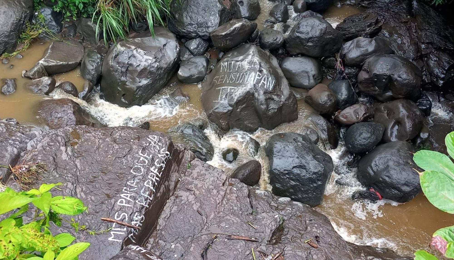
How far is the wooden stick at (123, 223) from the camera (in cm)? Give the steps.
Edges: (101, 218), (140, 228)
Physical size ≈ 34.8 cm
Size in the image = √((140 - 101)² + (228 - 218)²) = 40 px
Focal length ≈ 330 px
Distance from the camera = focal length · physical size / size in the image = 330 · 34.8 / 40 = 287.1 cm
